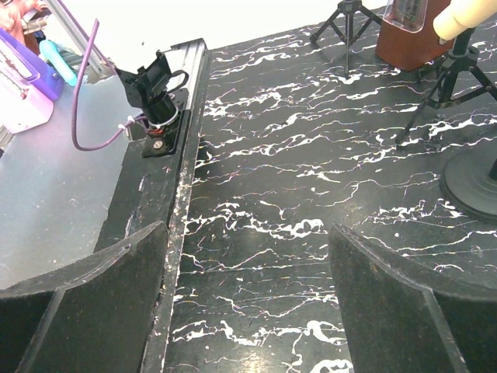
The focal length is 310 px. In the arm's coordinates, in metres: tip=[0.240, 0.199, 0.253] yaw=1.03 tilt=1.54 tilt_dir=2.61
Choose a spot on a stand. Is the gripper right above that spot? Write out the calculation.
Stand: pixel (468, 180)
Where the gripper would land: (300, 340)
Error right in the picture: about 0.224 m
Error up in the picture: about 0.161 m
Picture right, in the arm's axes = (cos(yaw), sin(yaw)) = (cos(1.03), sin(1.03)) = (0.515, 0.857)
Picture up, in the arm's axes = (-sin(yaw), cos(yaw)) = (-0.857, 0.515)
Move = error right * picture right + error up * picture up = 0.224 * (0.515, 0.857) + 0.161 * (-0.857, 0.515) = (-0.023, 0.275) m
New position = tip + move = (0.240, 0.199) + (-0.023, 0.275) = (0.217, 0.474) m
Length of the move = sqrt((-0.023)^2 + 0.275^2) = 0.276 m
Lined up (within 0.02 m)? 0.276 >= 0.02, so no
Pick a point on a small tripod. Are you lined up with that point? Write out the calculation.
Small tripod: pixel (461, 58)
Where the gripper would land: (300, 340)
Error right in the picture: about 0.245 m
Error up in the picture: about 0.288 m
Picture right, in the arm's axes = (cos(yaw), sin(yaw)) = (cos(1.03), sin(1.03)) = (0.515, 0.857)
Picture up, in the arm's axes = (-sin(yaw), cos(yaw)) = (-0.857, 0.515)
Move = error right * picture right + error up * picture up = 0.245 * (0.515, 0.857) + 0.288 * (-0.857, 0.515) = (-0.121, 0.358) m
New position = tip + move = (0.240, 0.199) + (-0.121, 0.358) = (0.119, 0.557) m
Length of the move = sqrt((-0.121)^2 + 0.358^2) = 0.378 m
Lined up (within 0.02 m)? 0.378 >= 0.02, so no
